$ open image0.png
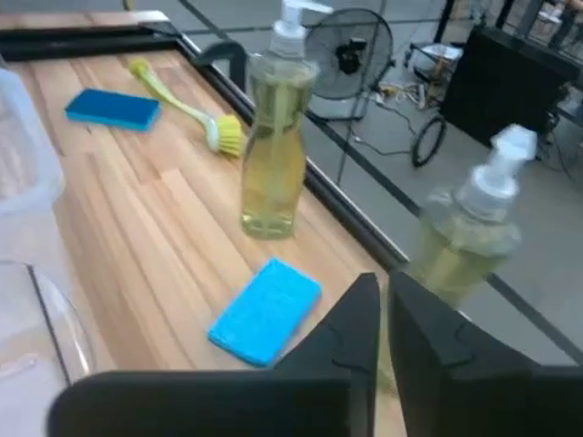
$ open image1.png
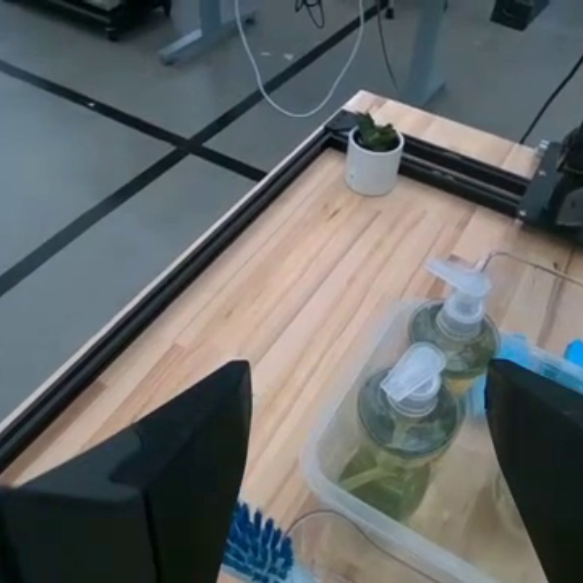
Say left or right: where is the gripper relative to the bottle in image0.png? Left
